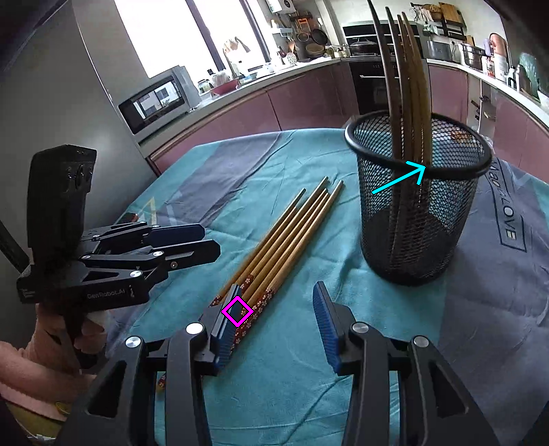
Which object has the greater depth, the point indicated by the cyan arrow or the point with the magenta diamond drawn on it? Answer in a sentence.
Out of the point indicated by the cyan arrow and the point with the magenta diamond drawn on it, the one further from the camera is the point with the magenta diamond drawn on it.
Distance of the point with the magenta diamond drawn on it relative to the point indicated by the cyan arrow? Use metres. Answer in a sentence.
The straight-line distance between the point indicated by the cyan arrow and the point with the magenta diamond drawn on it is 0.111 meters.
